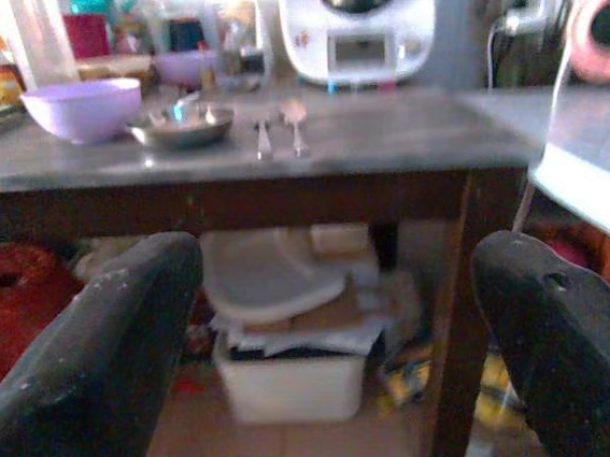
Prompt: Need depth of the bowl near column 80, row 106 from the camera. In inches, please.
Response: The bowl near column 80, row 106 appears at a camera distance of 20.6 in.

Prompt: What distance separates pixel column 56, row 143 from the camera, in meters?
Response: The camera is separated from pixel column 56, row 143 by 0.572 m.

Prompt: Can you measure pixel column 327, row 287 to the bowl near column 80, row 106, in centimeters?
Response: The estimated distance from the bowl near column 80, row 106 to pixel column 327, row 287 is 54.6 cm.

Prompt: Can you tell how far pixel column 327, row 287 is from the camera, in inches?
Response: Pixel column 327, row 287 is at a depth of 34.8 in.

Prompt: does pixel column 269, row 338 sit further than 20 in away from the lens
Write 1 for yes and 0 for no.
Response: 1

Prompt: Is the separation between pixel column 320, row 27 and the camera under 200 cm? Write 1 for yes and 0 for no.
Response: 1

